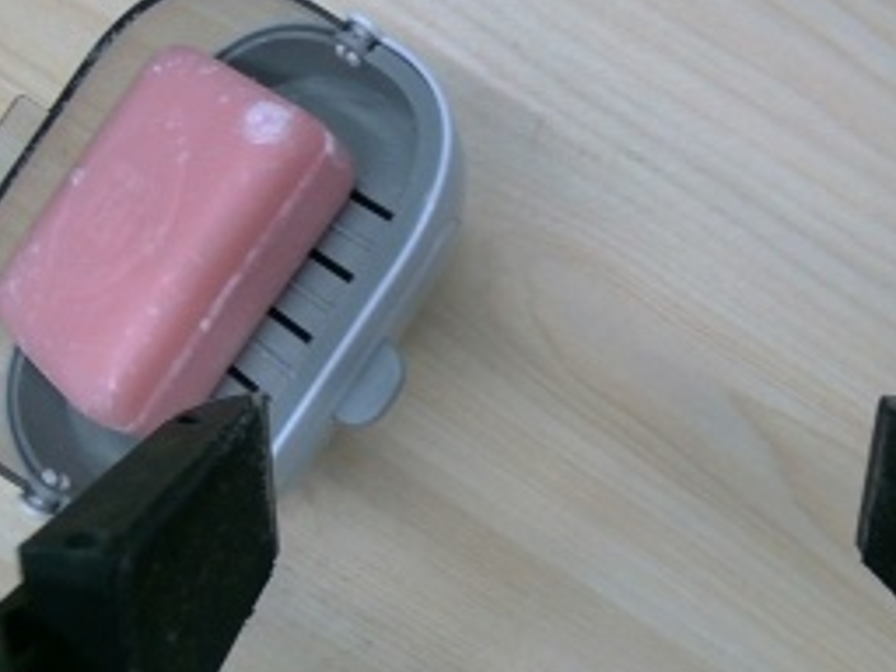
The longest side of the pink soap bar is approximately 7.5 centimeters.
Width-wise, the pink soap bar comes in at 5.0 centimeters.
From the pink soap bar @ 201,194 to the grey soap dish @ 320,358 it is 4.2 centimeters.
